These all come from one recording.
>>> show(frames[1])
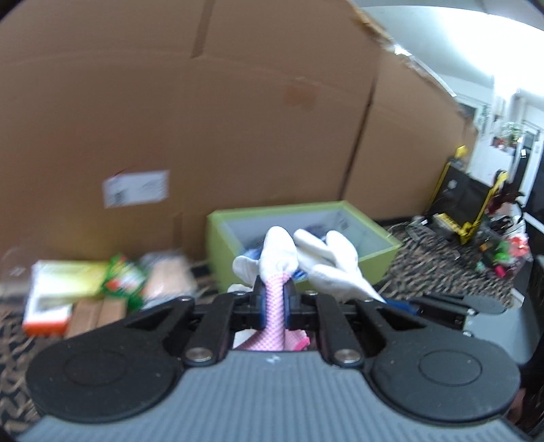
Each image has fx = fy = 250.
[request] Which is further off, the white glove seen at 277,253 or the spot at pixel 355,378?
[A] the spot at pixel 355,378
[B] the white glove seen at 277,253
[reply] [B]
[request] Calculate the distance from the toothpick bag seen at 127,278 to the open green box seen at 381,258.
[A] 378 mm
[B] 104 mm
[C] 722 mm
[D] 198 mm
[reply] [A]
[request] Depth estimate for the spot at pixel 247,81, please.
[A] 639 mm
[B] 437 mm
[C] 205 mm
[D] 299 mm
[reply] [D]
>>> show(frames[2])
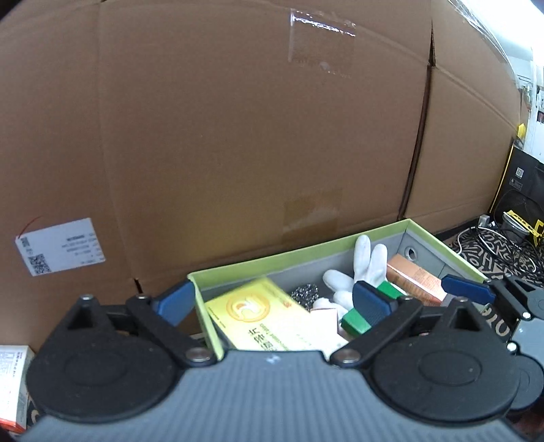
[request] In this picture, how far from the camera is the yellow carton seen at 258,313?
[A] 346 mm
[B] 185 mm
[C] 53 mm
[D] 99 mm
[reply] [B]
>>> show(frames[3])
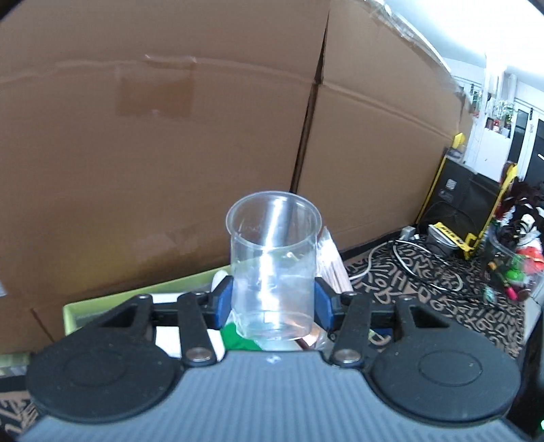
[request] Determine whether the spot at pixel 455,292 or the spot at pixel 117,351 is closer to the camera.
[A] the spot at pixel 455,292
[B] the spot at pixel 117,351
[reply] [B]
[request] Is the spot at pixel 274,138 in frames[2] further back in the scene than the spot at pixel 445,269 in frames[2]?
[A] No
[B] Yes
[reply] [A]
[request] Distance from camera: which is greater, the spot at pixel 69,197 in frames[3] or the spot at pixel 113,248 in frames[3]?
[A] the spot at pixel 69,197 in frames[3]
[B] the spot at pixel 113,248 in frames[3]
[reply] [B]
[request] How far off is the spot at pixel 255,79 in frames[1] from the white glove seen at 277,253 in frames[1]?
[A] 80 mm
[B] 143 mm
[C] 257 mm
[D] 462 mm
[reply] [C]
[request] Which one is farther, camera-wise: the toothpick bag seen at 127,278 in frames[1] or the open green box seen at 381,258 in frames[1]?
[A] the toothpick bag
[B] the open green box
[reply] [B]
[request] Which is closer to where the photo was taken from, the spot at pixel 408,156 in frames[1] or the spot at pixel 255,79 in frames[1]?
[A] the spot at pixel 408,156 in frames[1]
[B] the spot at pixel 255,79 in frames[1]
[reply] [B]
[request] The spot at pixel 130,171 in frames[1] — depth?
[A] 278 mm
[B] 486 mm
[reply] [A]
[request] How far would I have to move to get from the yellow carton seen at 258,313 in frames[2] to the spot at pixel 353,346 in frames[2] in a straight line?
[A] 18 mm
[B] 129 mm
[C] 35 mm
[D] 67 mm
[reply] [B]
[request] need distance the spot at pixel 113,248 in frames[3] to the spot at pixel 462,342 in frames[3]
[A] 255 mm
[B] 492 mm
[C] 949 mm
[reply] [A]
